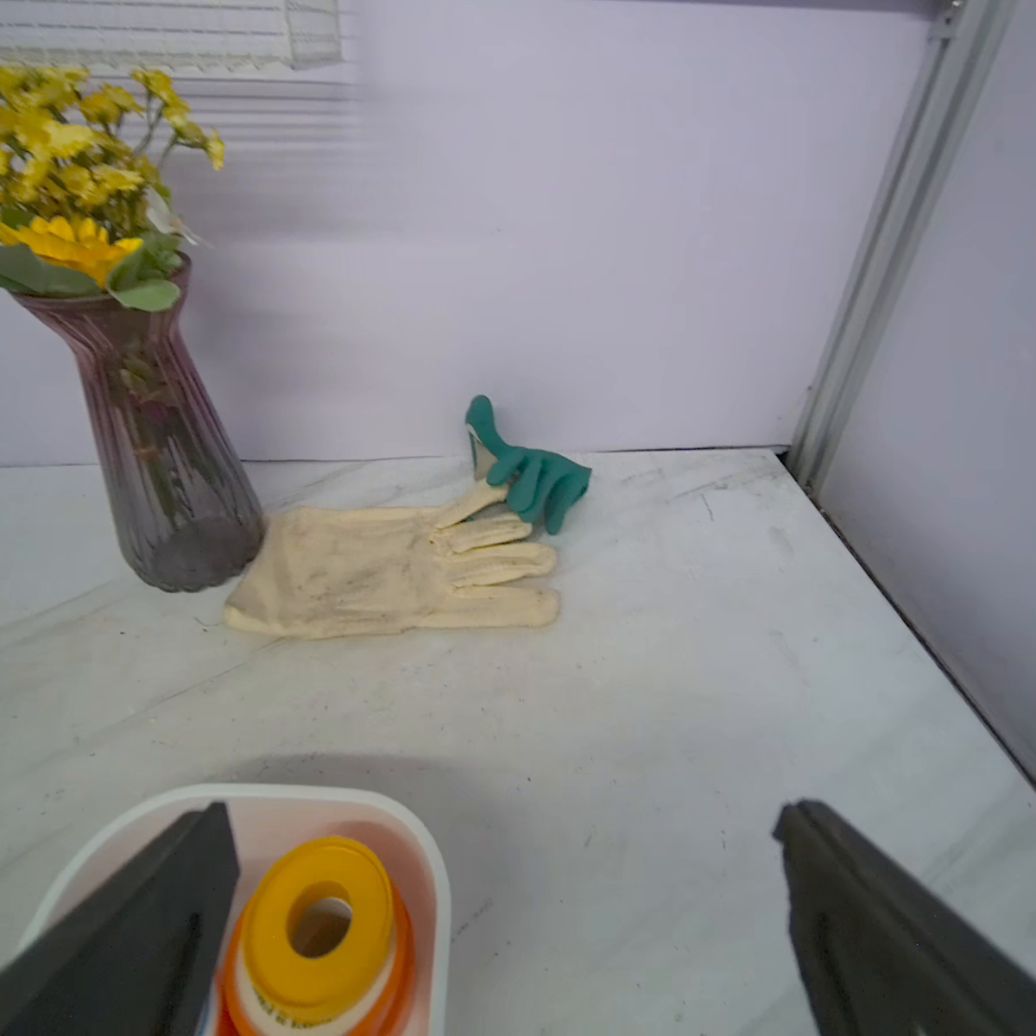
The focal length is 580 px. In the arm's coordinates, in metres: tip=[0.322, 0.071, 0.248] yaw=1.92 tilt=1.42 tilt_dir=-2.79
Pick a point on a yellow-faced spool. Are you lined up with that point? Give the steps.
Yellow-faced spool: pixel (320, 925)
Going straight down, the gripper lands: below the picture
Error right in the picture: about -0.074 m
Error up in the picture: about 0.055 m
Picture right, in the arm's axes = (cos(yaw), sin(yaw)) = (cos(1.92), sin(1.92)) = (-0.342, 0.940)
Picture up, in the arm's axes = (-sin(yaw), cos(yaw)) = (-0.940, -0.342)
Move = error right * picture right + error up * picture up = -0.074 * (-0.342, 0.940) + 0.055 * (-0.940, -0.342) = (-0.026, -0.088) m
New position = tip + move = (0.322, 0.071) + (-0.026, -0.088) = (0.296, -0.017) m
Distance to move = sqrt((-0.026)^2 + (-0.088)^2) = 0.092 m
Lined up (within 0.02 m)? 0.092 >= 0.02, so no
